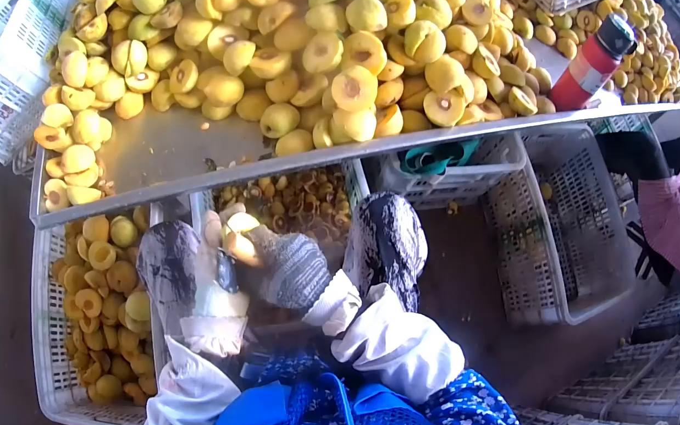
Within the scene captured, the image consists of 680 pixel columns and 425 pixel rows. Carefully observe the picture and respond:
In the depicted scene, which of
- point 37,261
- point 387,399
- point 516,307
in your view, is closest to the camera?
point 387,399

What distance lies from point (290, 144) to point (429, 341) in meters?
0.343

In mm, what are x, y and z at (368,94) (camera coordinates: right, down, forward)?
(42, -165, 454)

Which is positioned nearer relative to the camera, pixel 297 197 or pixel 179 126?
pixel 179 126

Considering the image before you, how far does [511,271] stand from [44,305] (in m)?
1.201

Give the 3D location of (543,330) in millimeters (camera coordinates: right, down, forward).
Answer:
(622, 355, 841)

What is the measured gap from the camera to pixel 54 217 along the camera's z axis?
39.6 centimetres

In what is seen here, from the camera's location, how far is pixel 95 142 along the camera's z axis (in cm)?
48.0

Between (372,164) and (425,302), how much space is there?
0.394 meters

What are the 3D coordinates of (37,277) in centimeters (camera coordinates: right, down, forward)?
(-66.9, 15.6, 51.7)

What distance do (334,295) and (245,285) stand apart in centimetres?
10.2

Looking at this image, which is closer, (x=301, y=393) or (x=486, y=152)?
(x=301, y=393)

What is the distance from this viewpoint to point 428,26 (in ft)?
1.424

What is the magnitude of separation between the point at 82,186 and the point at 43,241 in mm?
317

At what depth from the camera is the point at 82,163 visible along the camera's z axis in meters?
0.443

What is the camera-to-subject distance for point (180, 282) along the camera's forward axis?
1.460 ft

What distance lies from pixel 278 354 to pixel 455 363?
287 mm

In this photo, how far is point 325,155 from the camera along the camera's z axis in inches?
18.95

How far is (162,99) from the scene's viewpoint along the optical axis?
0.519 metres

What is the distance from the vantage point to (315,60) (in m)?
0.460

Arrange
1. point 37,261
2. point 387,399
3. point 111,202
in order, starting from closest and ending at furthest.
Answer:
1. point 387,399
2. point 111,202
3. point 37,261

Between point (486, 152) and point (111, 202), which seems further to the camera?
point (486, 152)

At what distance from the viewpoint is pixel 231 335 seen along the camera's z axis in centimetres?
33.3
